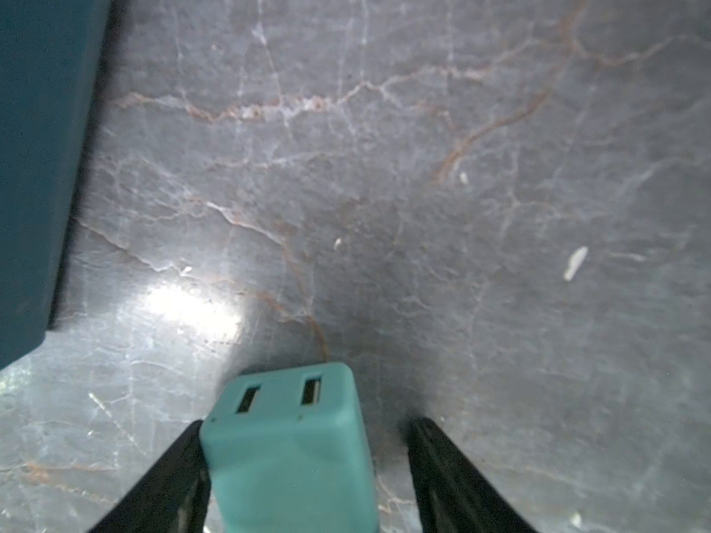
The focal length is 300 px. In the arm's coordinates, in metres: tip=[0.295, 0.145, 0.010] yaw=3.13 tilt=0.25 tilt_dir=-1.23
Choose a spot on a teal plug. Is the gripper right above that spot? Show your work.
Teal plug: pixel (283, 430)
Going straight down, the gripper lands at: (313, 434)
Error right in the image ≈ -0.005 m
Error up in the image ≈ 0.016 m
Image right, in the arm's axes = (cos(yaw), sin(yaw)) = (cos(3.13), sin(3.13)) = (-1.000, 0.012)
Image up, in the arm's axes = (-sin(yaw), cos(yaw)) = (-0.012, -1.000)
Move = error right × image right + error up × image up = -0.005 × (-1.000, 0.012) + 0.016 × (-0.012, -1.000) = (0.005, -0.016) m
Target = tip + move = (0.295, 0.145) + (0.005, -0.016) = (0.300, 0.129) m
Length of the move = √(0.005² + (-0.016)²) = 0.017 m
Lined up (within 0.02 m)? 0.017 < 0.02, so yes
